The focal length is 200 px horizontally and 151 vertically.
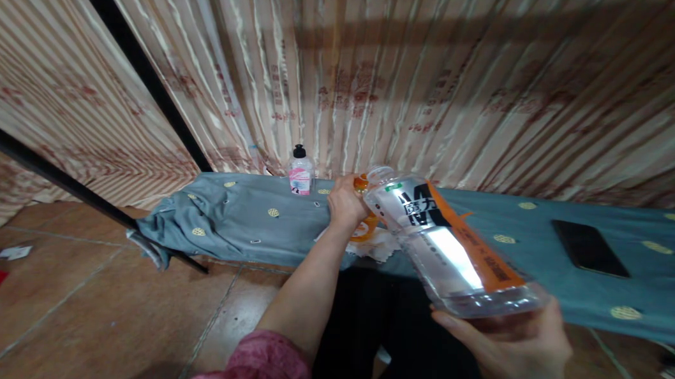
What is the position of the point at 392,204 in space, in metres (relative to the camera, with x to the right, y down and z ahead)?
(0.061, 0.024, 0.249)

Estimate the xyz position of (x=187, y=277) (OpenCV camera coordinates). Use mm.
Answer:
(-624, 490, 739)

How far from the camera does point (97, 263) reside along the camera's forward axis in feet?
2.430

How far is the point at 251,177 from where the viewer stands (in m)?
0.652

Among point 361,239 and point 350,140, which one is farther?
point 350,140

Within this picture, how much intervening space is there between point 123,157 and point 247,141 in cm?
102.8

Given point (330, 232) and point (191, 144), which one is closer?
point (330, 232)

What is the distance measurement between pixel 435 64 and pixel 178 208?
93.8 cm

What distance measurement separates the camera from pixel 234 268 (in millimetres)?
795

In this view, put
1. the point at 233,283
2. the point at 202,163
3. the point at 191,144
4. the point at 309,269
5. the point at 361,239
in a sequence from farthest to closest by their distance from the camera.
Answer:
1. the point at 233,283
2. the point at 202,163
3. the point at 191,144
4. the point at 361,239
5. the point at 309,269

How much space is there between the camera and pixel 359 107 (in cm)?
79.4

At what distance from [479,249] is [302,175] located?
395mm

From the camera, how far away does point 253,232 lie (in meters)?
0.466

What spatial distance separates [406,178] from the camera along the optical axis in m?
0.262

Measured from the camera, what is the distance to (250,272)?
2.567ft

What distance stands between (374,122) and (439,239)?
29.85 inches

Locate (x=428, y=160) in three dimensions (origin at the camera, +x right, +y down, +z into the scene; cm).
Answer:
(38.6, -16.5, 98.3)

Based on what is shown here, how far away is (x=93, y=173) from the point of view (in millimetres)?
1356

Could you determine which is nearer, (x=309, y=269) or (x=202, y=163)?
(x=309, y=269)

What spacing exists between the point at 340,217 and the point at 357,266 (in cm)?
18.8

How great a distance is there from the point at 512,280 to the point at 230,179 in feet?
2.273

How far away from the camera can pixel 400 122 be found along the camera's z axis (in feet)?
2.749

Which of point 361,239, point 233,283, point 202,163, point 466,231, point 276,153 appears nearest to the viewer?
point 466,231
